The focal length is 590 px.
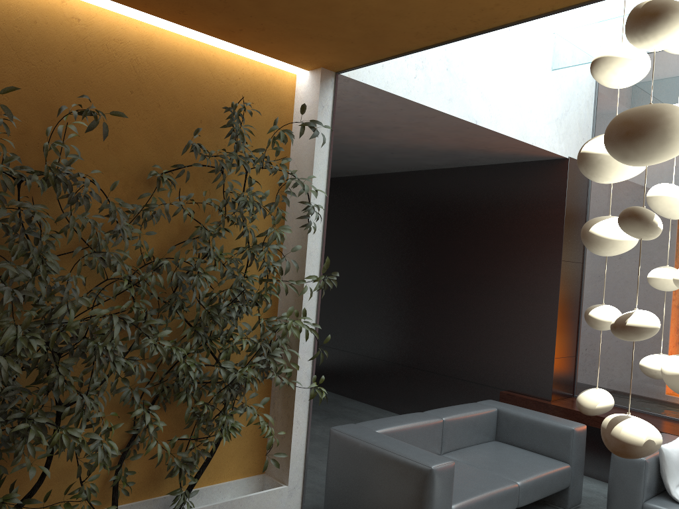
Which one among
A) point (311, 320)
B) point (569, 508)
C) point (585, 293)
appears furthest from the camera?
point (585, 293)

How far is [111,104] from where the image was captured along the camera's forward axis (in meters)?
3.05

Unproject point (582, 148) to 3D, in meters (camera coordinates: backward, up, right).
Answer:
(-1.35, 0.24, 0.56)

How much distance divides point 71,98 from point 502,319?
186 inches

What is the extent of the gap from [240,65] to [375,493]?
2762 mm

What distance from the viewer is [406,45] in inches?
125

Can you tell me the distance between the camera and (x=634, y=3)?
4813 mm

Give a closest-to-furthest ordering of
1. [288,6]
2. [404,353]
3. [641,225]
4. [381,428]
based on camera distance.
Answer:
[641,225] < [288,6] < [381,428] < [404,353]

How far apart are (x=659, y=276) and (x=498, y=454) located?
3585mm

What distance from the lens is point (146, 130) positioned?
3.18 m

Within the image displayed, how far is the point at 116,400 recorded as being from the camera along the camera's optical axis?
10.3ft

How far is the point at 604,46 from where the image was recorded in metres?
5.14

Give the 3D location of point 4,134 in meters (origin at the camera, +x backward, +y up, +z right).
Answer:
(-2.73, 0.56, -1.55)

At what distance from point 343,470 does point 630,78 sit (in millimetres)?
3224

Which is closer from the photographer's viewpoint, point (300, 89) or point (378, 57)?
point (378, 57)

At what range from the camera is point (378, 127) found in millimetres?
5133

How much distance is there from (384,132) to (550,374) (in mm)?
2858

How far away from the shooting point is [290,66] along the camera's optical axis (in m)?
3.90

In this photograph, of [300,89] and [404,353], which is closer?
[300,89]

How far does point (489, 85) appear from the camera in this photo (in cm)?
485

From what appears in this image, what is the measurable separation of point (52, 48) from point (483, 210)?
186 inches

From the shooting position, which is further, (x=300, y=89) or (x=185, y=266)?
(x=300, y=89)

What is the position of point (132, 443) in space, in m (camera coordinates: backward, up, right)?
(-3.16, -1.01, -1.11)
